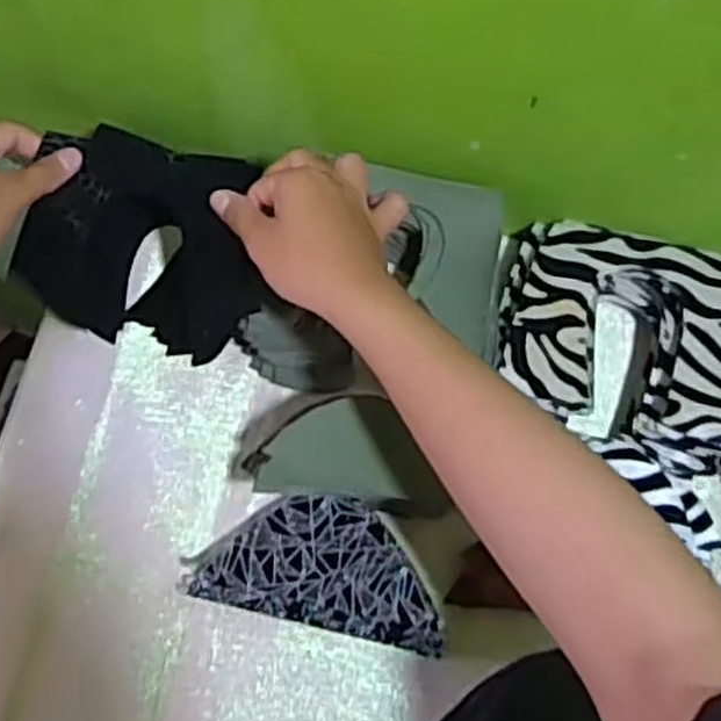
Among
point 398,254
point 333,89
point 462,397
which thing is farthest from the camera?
point 398,254

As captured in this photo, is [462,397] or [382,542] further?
[382,542]

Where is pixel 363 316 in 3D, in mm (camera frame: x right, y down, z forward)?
(2, -23, 458)

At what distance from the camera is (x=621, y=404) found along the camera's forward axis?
2.019 ft

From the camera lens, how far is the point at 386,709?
563 millimetres

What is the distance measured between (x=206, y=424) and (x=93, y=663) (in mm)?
160

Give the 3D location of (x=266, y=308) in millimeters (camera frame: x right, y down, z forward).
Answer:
(-58, -32, 545)

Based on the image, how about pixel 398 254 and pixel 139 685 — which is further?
pixel 398 254

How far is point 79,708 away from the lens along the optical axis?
54.8 cm

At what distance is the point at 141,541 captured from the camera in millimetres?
571

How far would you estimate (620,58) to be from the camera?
1.418ft

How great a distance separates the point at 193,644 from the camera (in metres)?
0.566

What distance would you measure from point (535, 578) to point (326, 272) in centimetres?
18.1

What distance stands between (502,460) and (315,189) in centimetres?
17.3

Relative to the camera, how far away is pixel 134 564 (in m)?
0.568

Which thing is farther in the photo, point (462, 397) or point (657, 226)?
point (657, 226)

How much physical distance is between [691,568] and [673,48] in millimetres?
232

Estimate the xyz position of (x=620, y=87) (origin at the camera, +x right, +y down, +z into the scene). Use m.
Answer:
(0.132, -0.139, 0.453)

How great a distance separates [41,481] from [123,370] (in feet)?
0.284

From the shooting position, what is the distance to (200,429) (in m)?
0.588

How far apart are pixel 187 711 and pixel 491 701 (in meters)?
0.183

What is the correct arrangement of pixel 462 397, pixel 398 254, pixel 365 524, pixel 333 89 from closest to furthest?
pixel 462 397
pixel 333 89
pixel 365 524
pixel 398 254

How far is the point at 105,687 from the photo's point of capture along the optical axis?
0.553m
